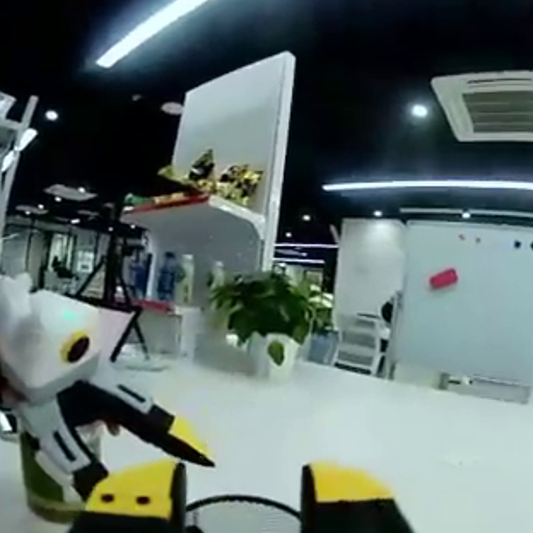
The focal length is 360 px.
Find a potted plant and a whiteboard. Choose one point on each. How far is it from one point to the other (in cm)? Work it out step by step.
Potted plant: pixel (269, 310), depth ≈ 99.4 cm
Whiteboard: pixel (523, 316), depth ≈ 104.1 cm
Offset in the image plane ≈ 95.8 cm
Depth offset = 104.1 - 99.4 = 4.7 cm
Total distance = √(offset in the image plane² + depth offset²) = √(95.8² + 4.7²) = 95.9 cm
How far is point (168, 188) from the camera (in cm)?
119.8
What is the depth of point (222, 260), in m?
1.449
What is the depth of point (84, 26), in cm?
209.6
